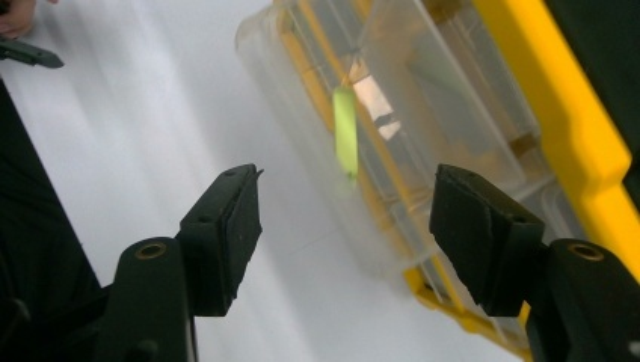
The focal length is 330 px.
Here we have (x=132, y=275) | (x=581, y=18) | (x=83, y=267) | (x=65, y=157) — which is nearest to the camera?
(x=132, y=275)

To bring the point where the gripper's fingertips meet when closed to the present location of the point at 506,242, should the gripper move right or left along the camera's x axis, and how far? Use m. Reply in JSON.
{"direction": "right", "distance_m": 0.033}

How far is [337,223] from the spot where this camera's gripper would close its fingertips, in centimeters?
31.4

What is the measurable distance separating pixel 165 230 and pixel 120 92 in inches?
7.03

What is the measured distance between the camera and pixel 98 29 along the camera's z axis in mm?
405

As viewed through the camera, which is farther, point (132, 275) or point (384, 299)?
point (384, 299)

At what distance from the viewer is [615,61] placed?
0.480 ft

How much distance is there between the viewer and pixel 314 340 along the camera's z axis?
40.4 cm

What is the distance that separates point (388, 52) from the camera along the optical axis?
20.9 centimetres

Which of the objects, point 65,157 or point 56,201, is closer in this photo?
point 65,157

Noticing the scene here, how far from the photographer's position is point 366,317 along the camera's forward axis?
41.5 centimetres

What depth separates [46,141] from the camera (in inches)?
15.12

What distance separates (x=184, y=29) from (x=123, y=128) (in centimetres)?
14.9

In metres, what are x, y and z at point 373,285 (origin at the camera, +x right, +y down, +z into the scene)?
(0.069, 0.135, 0.420)

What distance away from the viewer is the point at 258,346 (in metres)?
0.40

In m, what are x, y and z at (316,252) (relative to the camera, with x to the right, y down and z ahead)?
(-0.004, 0.091, 0.415)

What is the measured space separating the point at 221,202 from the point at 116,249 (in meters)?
0.38

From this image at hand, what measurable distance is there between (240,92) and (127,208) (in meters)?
0.20

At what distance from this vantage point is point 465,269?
8.9 cm

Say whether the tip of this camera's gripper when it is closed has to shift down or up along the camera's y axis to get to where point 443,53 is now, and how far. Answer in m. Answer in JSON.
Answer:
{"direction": "up", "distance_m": 0.071}

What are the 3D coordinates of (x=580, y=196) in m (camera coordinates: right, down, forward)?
(0.119, 0.007, 0.149)

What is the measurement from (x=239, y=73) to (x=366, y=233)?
263mm

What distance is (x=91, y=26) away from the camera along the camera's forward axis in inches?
15.90

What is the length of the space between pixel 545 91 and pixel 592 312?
12.8cm

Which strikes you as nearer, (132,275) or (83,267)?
(132,275)

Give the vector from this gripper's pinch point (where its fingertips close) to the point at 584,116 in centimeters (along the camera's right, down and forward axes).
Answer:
(10.9, -3.5, 3.2)

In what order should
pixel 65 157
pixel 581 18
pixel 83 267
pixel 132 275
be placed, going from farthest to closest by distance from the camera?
pixel 83 267, pixel 65 157, pixel 581 18, pixel 132 275
